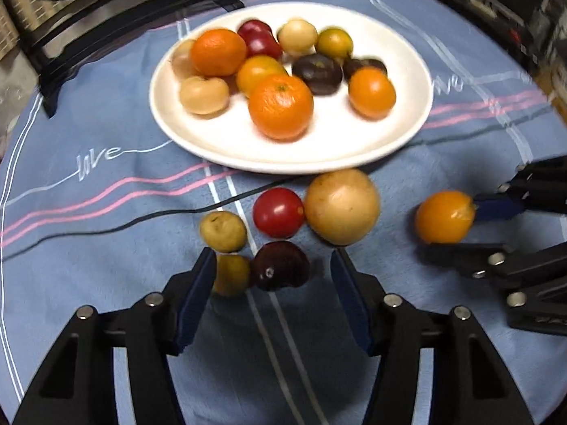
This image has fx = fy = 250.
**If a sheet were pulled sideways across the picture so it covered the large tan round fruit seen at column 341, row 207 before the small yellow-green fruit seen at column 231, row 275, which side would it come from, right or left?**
right

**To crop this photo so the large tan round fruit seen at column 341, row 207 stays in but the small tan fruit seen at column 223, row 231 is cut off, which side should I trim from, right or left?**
left

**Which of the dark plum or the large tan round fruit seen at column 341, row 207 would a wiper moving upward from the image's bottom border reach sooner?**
the dark plum

